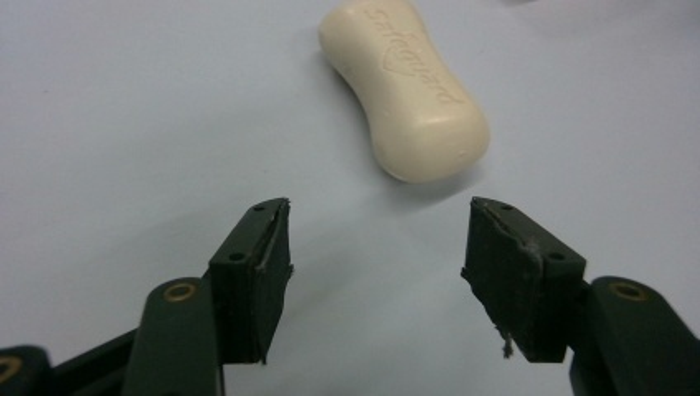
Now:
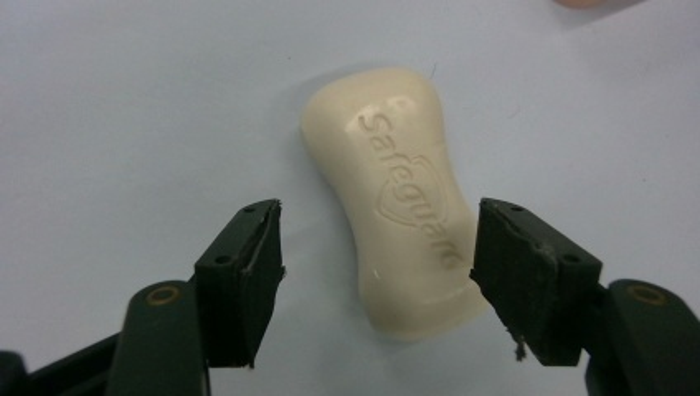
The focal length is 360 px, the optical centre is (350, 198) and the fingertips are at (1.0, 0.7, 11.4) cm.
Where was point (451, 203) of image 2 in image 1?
[440, 66]
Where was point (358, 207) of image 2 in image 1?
[368, 71]
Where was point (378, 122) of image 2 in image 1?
[379, 15]
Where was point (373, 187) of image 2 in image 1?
[379, 52]
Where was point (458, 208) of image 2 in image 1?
[445, 72]
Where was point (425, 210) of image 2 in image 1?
[420, 66]
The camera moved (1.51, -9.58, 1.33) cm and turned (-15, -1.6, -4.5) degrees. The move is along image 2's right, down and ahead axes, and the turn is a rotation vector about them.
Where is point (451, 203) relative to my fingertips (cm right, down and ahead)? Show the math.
Match in image 1: (440, 66)
Lens distortion: small
With the camera's turn undone = (440, 66) rotated by (15, 1.6, 4.5) degrees = (481, -47)
Disparity in y = -47 − 203 = -250 px
Pixels from centre = -47 − 198 = -245 px
Depth = (focal length × move down − pixels from centre × move ahead) ÷ disparity = (360 × (-9.58) − (-245) × 1.33) ÷ (-250) = (-3448.8 − (-325.85)) ÷ (-250) = -3122.95 ÷ (-250) = 12.5 cm
Right of the camera = (x − centre x) × depth ÷ focal length = (451 − 350) × 12.5 ÷ 360 = 3.5 cm
Down from the camera = (y − centre y) × depth ÷ focal length = (203 − 198) × 12.5 ÷ 360 = 0.2 cm
From the fingertips = (right, down, depth) − fingertips = (3.5, 0.2, 12.5) − (1.0, 0.7, 11.4) = (2.5, -0.5, 1.1) cm
Between the fingers? maybe
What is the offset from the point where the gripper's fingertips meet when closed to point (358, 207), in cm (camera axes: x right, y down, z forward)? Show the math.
Match in image 1: (368, 71)
Lens distortion: small
With the camera's turn undone = (368, 71) rotated by (15, 1.6, 4.5) degrees = (397, -47)
Disparity in y = -47 − 207 = -254 px
Pixels from centre = -47 − 198 = -245 px
Depth = (focal length × move down − pixels from centre × move ahead) ÷ disparity = (360 × (-9.58) − (-245) × 1.33) ÷ (-254) = (-3448.8 − (-325.85)) ÷ (-254) = -3122.95 ÷ (-254) = 12.3 cm
Right of the camera = (x − centre x) × depth ÷ focal length = (358 − 350) × 12.3 ÷ 360 = 0.3 cm
Down from the camera = (y − centre y) × depth ÷ focal length = (207 − 198) × 12.3 ÷ 360 = 0.3 cm
From the fingertips = (right, down, depth) − fingertips = (0.3, 0.3, 12.3) − (1.0, 0.7, 11.4) = (-0.7, -0.4, 0.9) cm
Between the fingers? maybe
